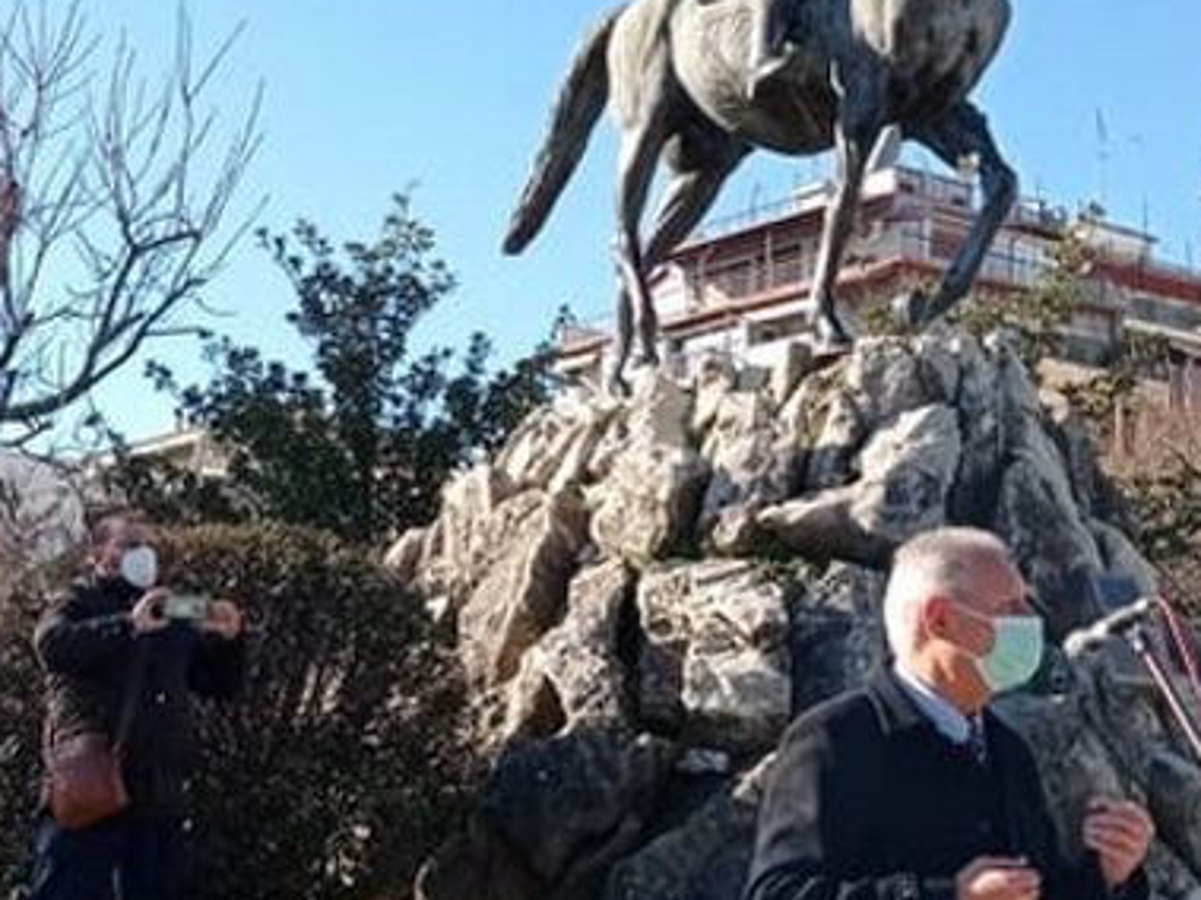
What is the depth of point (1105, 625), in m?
3.42
